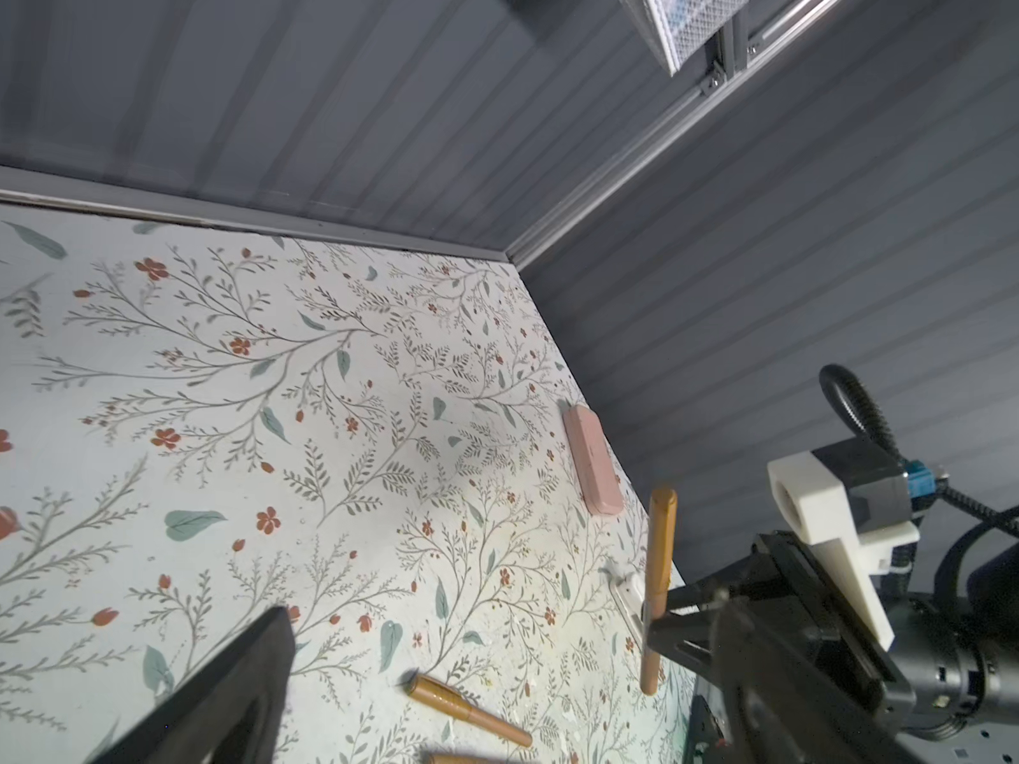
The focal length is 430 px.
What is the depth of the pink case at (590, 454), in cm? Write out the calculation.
Physical size ≈ 16.3 cm
Opposite edges: (577, 405), (608, 515)
Size in the image = √((608 − 577)² + (515 − 405)²) = 114 px
Depth = focal length × physical size / size in the image = 430 × 16.3 / 114 = 61.5 cm
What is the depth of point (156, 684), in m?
0.222
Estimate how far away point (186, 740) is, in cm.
6.4
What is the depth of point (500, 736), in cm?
35.5
